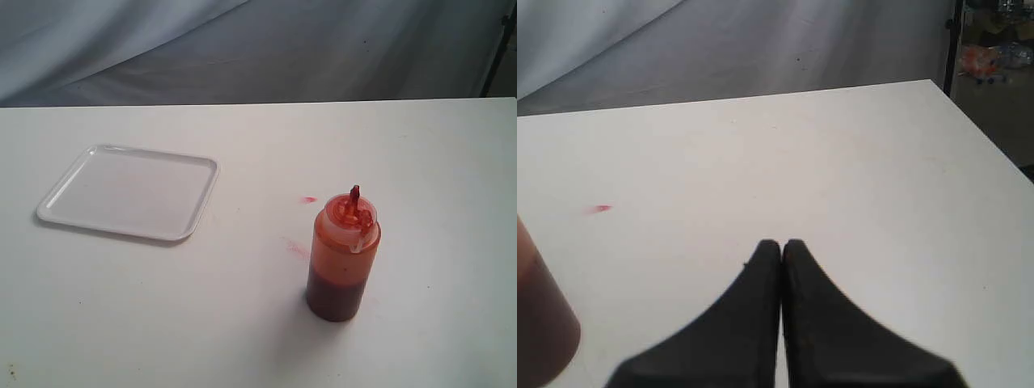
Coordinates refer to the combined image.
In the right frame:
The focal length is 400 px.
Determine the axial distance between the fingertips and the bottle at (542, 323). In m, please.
That'd be 0.129 metres.
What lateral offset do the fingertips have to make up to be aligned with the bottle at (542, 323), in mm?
About 163 millimetres left.
